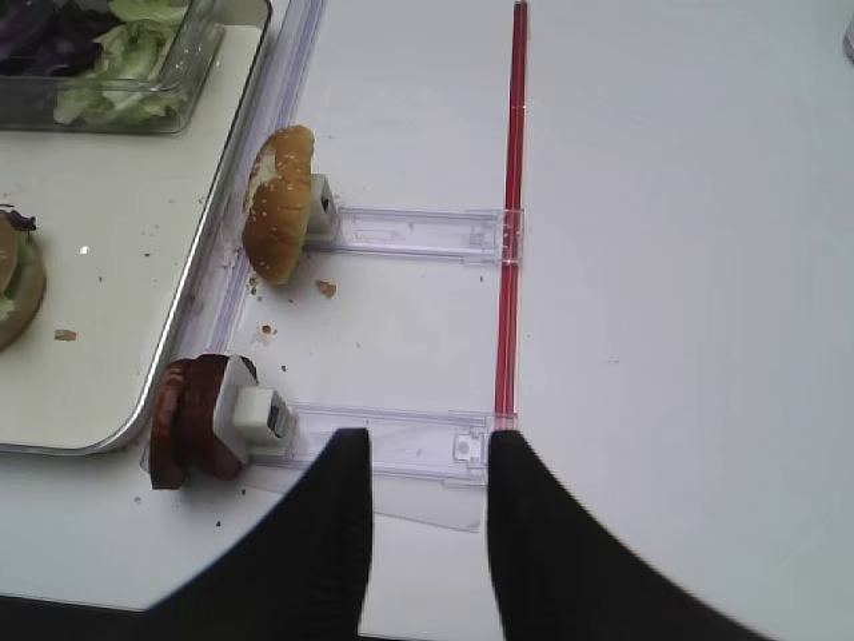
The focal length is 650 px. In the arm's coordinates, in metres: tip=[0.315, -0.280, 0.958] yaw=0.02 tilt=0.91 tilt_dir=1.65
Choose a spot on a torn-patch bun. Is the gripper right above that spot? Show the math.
Torn-patch bun: at (276, 207)
Where the gripper would land: (461, 602)
Error right in the image ≈ -0.089 m
Error up in the image ≈ 0.179 m
Image right, in the arm's axes = (cos(yaw), sin(yaw)) = (cos(0.02), sin(0.02)) = (1.000, 0.020)
Image up, in the arm's axes = (-sin(yaw), cos(yaw)) = (-0.020, 1.000)
Move = error right × image right + error up × image up = -0.089 × (1.000, 0.020) + 0.179 × (-0.020, 1.000) = (-0.093, 0.177) m
Goal = tip + move = (0.315, -0.280) + (-0.093, 0.177) = (0.222, -0.103) m
Distance to move = √((-0.093)² + 0.177²) = 0.200 m
Lined up (within 0.02 m)? 0.200 ≥ 0.02, so no
